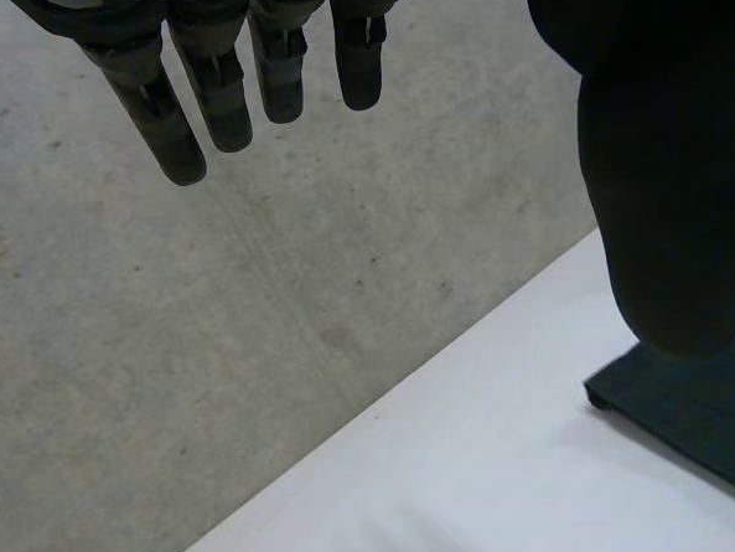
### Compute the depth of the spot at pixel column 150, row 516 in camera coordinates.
22.4 in

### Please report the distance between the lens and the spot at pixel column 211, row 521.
23.2 in

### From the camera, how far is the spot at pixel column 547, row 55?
34.0 in

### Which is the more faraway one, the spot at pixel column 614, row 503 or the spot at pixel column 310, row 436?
the spot at pixel column 310, row 436

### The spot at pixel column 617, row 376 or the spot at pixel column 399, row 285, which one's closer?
the spot at pixel column 617, row 376

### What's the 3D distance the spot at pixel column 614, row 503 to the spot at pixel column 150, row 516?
20.3 in

